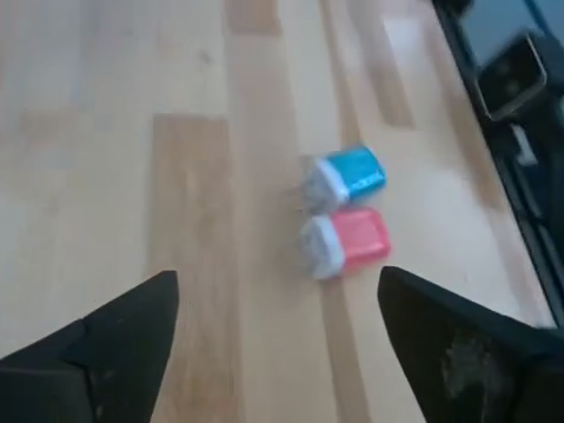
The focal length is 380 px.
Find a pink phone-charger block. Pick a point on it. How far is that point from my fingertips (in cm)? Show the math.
Where the fingertips would meet: pixel (283, 282), depth ≈ 11.0 cm
Pink phone-charger block: pixel (344, 236), depth ≈ 18.3 cm
Forward = object depth − fingertip depth = 18.3 − 11.0 = 7.3 cm
Right of the fingertips ≈ 3.6 cm
Down from the fingertips ≈ -0.9 cm
Straight-line distance = √(forward² + right² + down²) = √(7.3² + 3.6² + (-0.9)²) = 8.2 cm
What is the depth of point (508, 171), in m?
0.258
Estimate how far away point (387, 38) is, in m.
0.296
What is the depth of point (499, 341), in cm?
6.4
